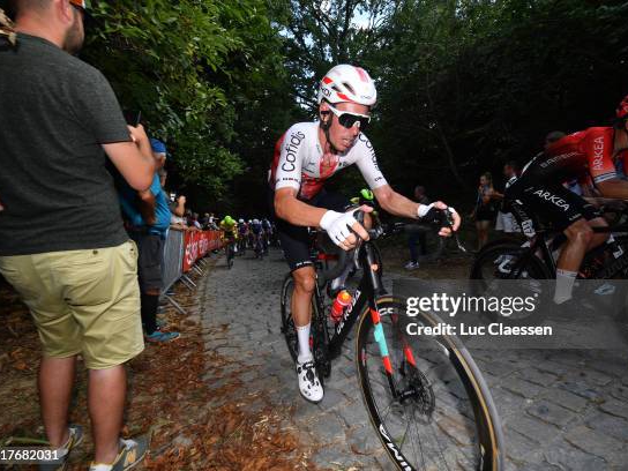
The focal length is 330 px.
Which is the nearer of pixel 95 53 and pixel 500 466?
pixel 500 466

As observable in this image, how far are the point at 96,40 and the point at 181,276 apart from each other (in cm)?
600

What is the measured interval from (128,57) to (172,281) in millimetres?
4409

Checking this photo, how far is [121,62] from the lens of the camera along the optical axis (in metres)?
4.24

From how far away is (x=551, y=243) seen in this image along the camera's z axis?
3500 millimetres

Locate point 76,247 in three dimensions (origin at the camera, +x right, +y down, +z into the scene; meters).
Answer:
(-1.16, 0.06, 1.67)

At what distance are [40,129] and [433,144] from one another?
16.6 meters

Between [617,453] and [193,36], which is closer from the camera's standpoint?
[617,453]

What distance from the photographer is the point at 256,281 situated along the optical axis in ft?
30.9

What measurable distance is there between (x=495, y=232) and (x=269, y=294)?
9.13 meters

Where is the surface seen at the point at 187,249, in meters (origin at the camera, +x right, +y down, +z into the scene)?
(-3.57, 0.41, 9.52)

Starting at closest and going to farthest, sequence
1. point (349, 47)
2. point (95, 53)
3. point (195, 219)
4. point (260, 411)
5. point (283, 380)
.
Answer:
point (260, 411) → point (283, 380) → point (95, 53) → point (195, 219) → point (349, 47)

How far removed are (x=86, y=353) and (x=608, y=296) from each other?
4.26 metres

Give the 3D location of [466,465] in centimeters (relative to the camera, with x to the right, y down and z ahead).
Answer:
(91, 136, 190)

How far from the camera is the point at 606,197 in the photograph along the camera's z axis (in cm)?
300

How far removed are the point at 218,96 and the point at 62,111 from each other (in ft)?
17.6

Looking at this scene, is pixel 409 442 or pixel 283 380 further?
pixel 283 380

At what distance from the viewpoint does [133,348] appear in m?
1.90

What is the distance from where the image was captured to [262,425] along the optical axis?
2.50 m

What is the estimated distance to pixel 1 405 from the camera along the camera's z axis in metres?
2.99

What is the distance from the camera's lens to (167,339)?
4.49 m

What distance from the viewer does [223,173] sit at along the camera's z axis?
19.0 meters

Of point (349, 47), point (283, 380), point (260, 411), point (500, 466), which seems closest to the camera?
point (500, 466)
